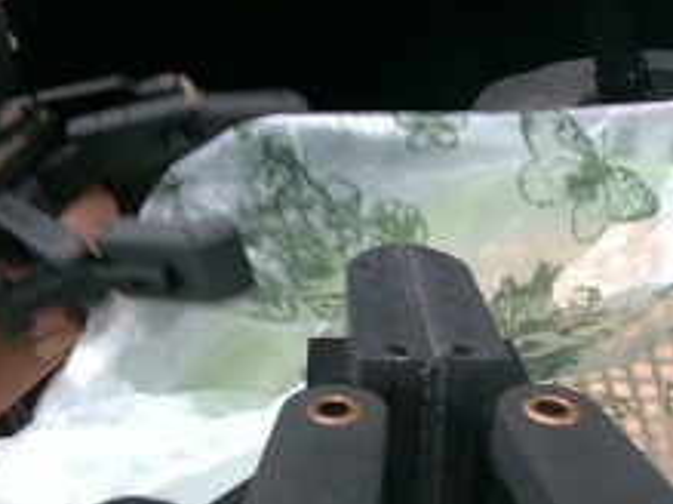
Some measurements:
Of the surface at x=484, y=127 and the surface at x=59, y=198, the one in front from the camera's view is the surface at x=484, y=127.
The image puts the surface at x=511, y=179 at a depth of 20 centimeters.
When the surface at x=75, y=176 and the surface at x=490, y=407 are compared by camera distance, the farther is the surface at x=75, y=176.
